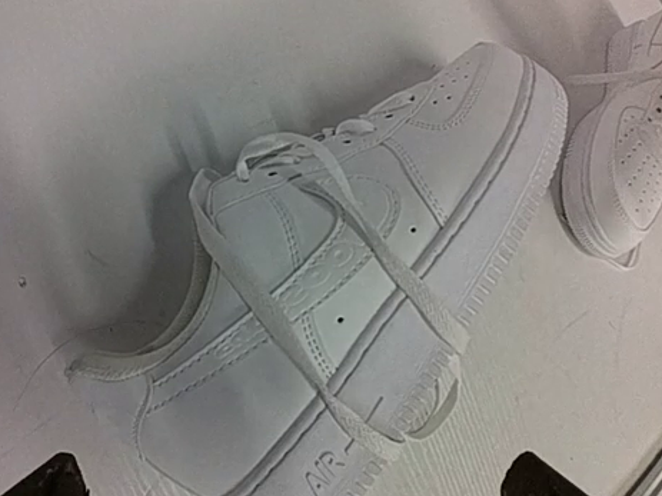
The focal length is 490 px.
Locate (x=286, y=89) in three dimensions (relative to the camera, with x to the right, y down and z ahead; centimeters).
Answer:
(-2.5, -9.0, 26.6)

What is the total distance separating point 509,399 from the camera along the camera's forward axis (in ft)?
0.948

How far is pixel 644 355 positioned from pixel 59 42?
1.583 ft

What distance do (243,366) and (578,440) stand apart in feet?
0.920

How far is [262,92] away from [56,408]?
19.7 cm

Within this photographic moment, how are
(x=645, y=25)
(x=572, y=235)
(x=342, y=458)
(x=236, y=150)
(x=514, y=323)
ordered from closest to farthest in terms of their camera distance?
(x=342, y=458) → (x=236, y=150) → (x=514, y=323) → (x=572, y=235) → (x=645, y=25)

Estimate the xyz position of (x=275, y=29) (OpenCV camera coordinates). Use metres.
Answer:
(-0.032, -0.131, 0.270)

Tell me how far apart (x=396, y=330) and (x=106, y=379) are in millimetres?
105

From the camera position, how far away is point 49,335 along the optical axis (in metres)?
0.199

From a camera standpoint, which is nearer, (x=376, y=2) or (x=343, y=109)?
(x=343, y=109)

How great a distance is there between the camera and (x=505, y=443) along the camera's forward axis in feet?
0.929

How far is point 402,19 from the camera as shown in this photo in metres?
0.309

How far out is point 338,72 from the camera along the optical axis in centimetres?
28.1

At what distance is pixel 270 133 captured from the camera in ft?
0.829

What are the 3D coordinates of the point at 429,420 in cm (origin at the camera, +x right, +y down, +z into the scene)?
(5.7, 9.9, 26.4)

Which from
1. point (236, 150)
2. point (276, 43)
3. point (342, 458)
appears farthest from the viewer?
point (276, 43)

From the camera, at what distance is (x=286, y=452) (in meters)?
0.158

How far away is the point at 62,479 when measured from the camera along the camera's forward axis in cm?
8.1

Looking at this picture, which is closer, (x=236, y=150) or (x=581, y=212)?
(x=236, y=150)

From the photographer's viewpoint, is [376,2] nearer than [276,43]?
No

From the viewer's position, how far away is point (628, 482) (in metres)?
0.328

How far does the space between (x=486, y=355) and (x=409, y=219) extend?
14.9 cm

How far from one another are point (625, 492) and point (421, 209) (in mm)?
341
